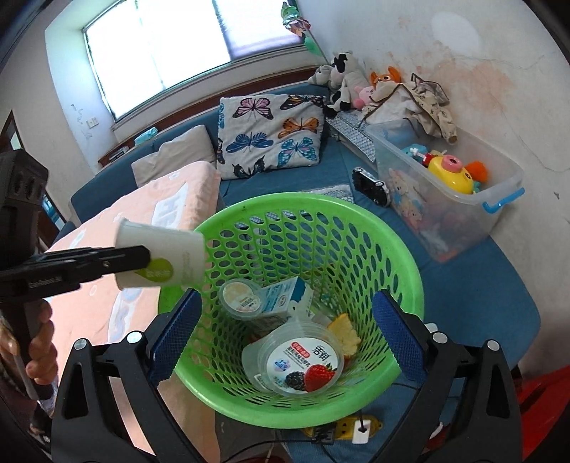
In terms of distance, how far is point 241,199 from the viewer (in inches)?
37.66

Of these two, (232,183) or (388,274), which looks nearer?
(388,274)

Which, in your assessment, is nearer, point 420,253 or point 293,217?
point 293,217

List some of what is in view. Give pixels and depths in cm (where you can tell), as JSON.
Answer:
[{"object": "carton", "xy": [285, 296], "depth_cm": 29.1}, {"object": "black toy car", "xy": [371, 185], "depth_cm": 68.5}, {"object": "small lidded cup", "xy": [239, 296]}, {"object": "clear yogurt tub", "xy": [303, 363]}, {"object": "yellow power strip", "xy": [342, 427]}]

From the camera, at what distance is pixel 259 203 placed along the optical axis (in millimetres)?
296

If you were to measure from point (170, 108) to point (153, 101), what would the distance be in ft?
0.655

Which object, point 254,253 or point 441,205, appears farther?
point 441,205

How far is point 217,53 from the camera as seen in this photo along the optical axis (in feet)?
4.608

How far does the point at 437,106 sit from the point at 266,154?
2.638 feet

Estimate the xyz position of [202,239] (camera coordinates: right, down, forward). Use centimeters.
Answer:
(-7.8, 0.9, 19.2)

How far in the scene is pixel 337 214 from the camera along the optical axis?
28.2cm

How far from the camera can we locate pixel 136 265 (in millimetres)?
142

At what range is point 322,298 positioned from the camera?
37.5 centimetres

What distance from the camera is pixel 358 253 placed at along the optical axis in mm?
282

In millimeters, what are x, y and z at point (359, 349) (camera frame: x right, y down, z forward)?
(99, 164, 255)

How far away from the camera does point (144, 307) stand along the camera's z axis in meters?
0.242

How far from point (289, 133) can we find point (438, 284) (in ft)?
3.129

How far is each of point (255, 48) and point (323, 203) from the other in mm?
1966
